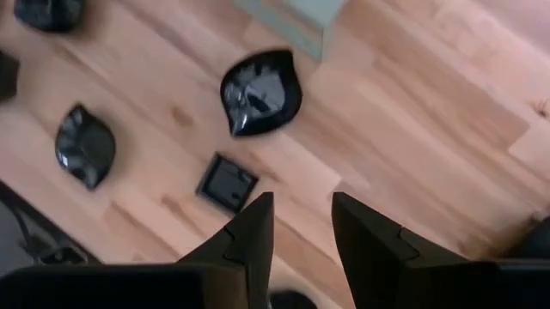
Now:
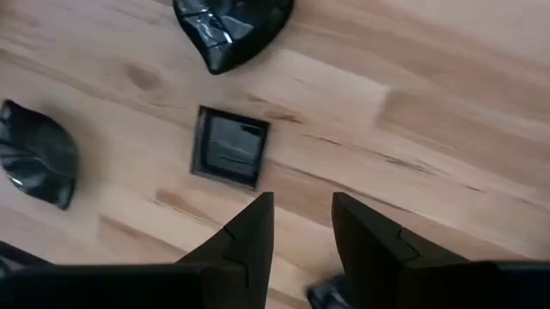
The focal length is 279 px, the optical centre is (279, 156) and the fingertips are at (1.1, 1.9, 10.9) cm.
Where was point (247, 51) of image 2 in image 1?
[259, 129]
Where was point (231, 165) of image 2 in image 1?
[225, 196]
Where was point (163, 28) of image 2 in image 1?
[206, 91]
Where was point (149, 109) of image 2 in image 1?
[179, 140]
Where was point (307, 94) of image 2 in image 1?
[290, 167]
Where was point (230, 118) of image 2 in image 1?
[234, 165]
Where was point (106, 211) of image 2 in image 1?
[117, 199]
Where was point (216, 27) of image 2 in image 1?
[244, 107]
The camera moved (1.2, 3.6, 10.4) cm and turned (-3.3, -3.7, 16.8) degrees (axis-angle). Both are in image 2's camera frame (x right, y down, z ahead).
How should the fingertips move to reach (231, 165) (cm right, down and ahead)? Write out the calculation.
Same point in image 1: (225, 196)
Lens distortion: small
Without the rotation = (225, 196) rotated by (3.3, 3.7, -16.8) degrees = (255, 191)
Parallax in y = 191 - 165 = 26 px
Pixels from centre = 191 - 156 = 35 px
Depth = (focal length × move down - pixels from centre × move ahead) / parallax = (279 × 3.6 - 35 × 10.4) / 26 = (1004.4 - 364) / 26 = 640.4 / 26 = 24.6 cm
Right of the camera = (x - centre x) × depth / focal length = (231 - 279) × 24.6 / 279 = -4.2 cm
Down from the camera = (y - centre y) × depth / focal length = (165 - 156) × 24.6 / 279 = 0.8 cm
From the fingertips = (right, down, depth) - fingertips = (-4.2, 0.8, 24.6) - (1.1, 1.9, 10.9) = (-5.3, -1.1, 13.7) cm
Between the fingers? no
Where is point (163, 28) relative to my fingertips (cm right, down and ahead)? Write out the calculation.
Same point in image 1: (206, 91)
Lens distortion: small
Without the rotation = (206, 91) rotated by (3.3, 3.7, -16.8) degrees = (206, 97)
Parallax in y = 97 - 28 = 69 px
Pixels from centre = 97 - 156 = -59 px
Depth = (focal length × move down - pixels from centre × move ahead) / parallax = (279 × 3.6 - (-59) × 10.4) / 69 = (1004.4 - (-613.6)) / 69 = 1618 / 69 = 23.4 cm
Right of the camera = (x - centre x) × depth / focal length = (163 - 279) × 23.4 / 279 = -9.7 cm
Down from the camera = (y - centre y) × depth / focal length = (28 - 156) × 23.4 / 279 = -10.7 cm
From the fingertips = (right, down, depth) - fingertips = (-9.7, -10.7, 23.4) - (1.1, 1.9, 10.9) = (-10.8, -12.6, 12.5) cm
Between the fingers? no
